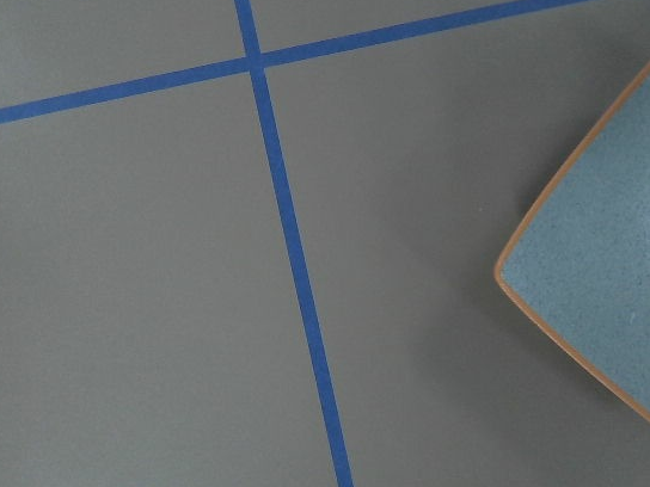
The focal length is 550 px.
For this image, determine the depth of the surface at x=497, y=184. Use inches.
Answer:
14.8
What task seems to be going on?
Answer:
No clear task is visible.
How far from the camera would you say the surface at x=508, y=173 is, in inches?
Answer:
14.8
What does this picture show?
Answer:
A grey surface with crossing blue lines is seen from above, with the corner of a flat blue-grey object with a brownish-orange edge at the right.
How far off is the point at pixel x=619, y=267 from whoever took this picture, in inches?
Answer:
13.1
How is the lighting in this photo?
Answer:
The lighting is dim and fairly even, with soft shadows on the surface.
